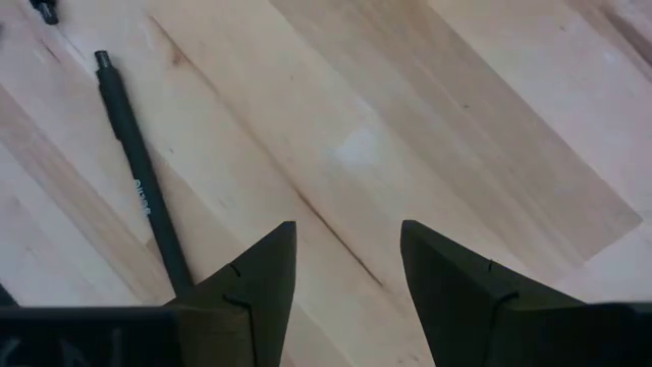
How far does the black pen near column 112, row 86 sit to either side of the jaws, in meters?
Left by 0.11 m

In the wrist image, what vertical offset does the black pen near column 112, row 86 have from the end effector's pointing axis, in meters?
Up by 0.04 m

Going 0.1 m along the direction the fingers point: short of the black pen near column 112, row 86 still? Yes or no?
No

